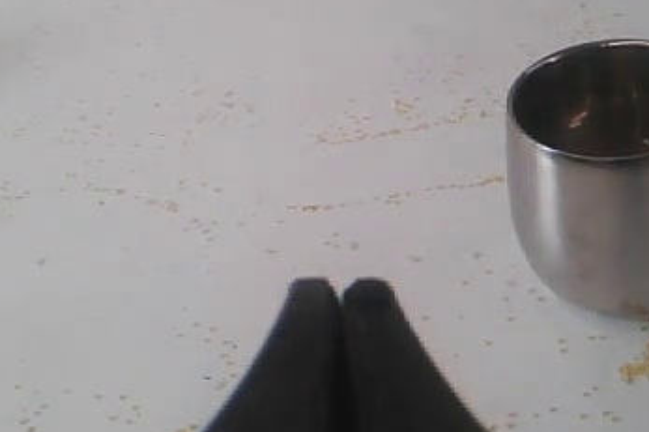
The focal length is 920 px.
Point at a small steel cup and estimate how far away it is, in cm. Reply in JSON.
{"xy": [621, 133], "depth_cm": 32.5}
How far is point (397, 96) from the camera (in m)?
0.450
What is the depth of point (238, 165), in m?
0.433
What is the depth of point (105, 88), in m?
0.524
